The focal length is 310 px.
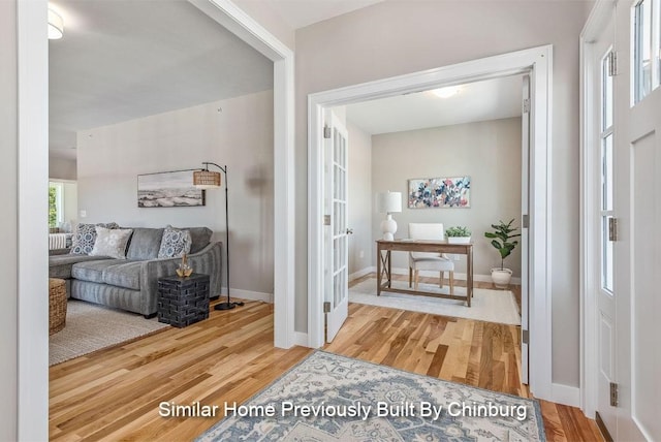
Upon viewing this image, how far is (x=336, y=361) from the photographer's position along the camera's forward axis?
223 cm

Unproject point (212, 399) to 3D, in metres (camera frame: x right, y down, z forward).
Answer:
(-0.66, 1.00, 1.76)

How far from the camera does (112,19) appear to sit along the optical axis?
2.41 meters

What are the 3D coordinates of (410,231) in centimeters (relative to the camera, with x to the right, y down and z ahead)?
(119, 16, 469)

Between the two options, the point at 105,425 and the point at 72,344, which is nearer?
the point at 105,425

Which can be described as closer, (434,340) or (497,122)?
(434,340)

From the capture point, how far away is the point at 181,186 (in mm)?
4488

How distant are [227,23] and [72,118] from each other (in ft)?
14.5

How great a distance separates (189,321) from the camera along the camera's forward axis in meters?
3.01

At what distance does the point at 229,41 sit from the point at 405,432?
3.12 meters

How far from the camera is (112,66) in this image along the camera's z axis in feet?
10.6

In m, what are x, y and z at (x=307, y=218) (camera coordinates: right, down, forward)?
(-0.19, -0.02, 2.55)

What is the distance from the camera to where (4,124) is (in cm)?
104

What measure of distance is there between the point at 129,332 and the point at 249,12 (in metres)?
2.78

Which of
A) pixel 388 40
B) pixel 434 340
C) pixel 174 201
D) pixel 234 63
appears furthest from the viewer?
pixel 174 201

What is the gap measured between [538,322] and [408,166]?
4217 millimetres

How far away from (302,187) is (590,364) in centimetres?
209

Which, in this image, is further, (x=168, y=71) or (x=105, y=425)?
(x=168, y=71)

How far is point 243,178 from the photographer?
13.3 feet

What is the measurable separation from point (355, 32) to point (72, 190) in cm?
948

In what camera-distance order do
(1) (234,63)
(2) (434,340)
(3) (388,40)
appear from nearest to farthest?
(3) (388,40) < (2) (434,340) < (1) (234,63)

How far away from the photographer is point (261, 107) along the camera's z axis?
154 inches

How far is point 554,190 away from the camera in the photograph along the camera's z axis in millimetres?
1785
